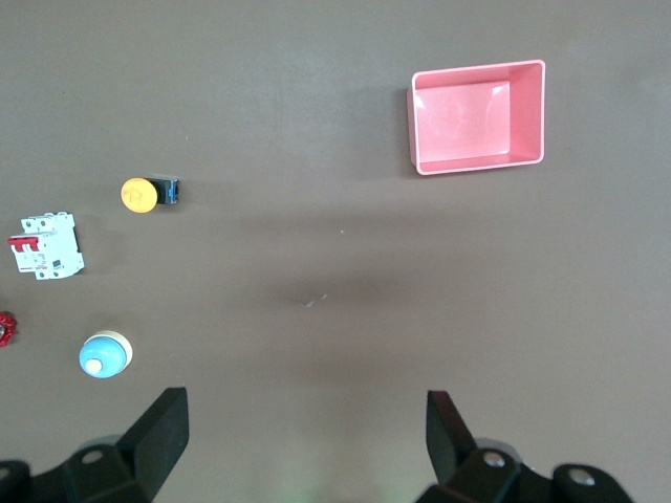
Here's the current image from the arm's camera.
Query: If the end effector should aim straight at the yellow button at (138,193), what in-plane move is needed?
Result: 20.7 centimetres to the left and 9.2 centimetres up.
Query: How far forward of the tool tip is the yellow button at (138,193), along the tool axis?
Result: 29.8 centimetres.
